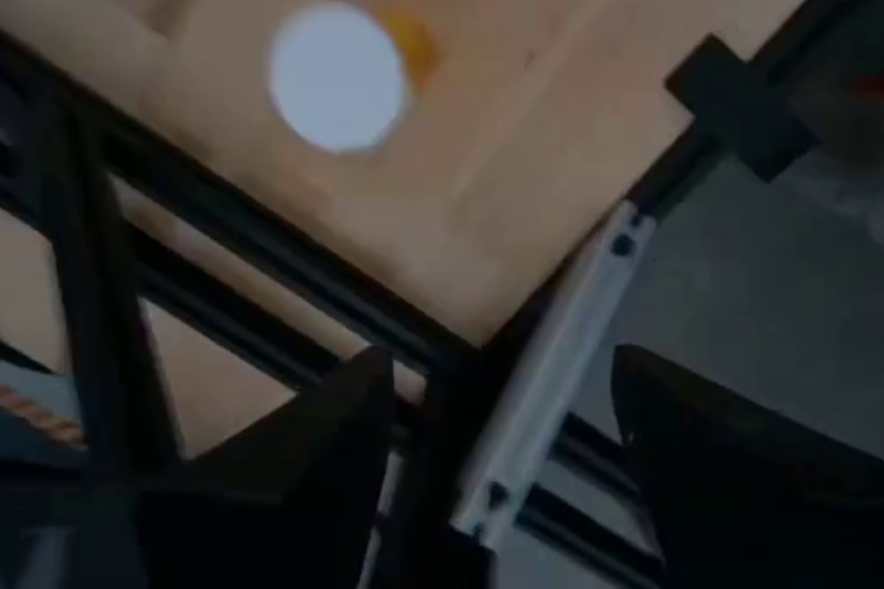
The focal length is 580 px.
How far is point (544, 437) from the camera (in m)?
0.228
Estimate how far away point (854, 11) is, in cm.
21.1
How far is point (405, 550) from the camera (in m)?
0.199
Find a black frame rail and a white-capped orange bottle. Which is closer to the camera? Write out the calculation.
Black frame rail: at (589, 444), depth ~ 30.2 cm
White-capped orange bottle: at (342, 76), depth ~ 18.3 cm
Comparison: 18.3 < 30.2
Answer: white-capped orange bottle
